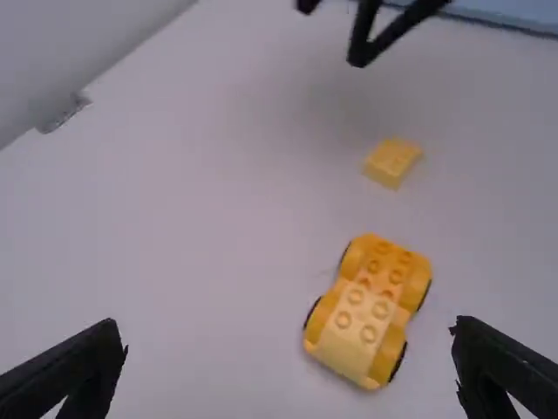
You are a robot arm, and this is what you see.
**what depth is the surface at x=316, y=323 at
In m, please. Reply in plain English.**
From where the picture was taken, the surface at x=316, y=323 is about 0.209 m away.

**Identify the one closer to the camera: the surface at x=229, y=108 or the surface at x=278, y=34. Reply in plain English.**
Of the two, the surface at x=229, y=108 and the surface at x=278, y=34, the one nearest the camera is the surface at x=229, y=108.

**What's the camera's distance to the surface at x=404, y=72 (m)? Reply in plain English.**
The surface at x=404, y=72 lies at roughly 0.373 m from the camera.

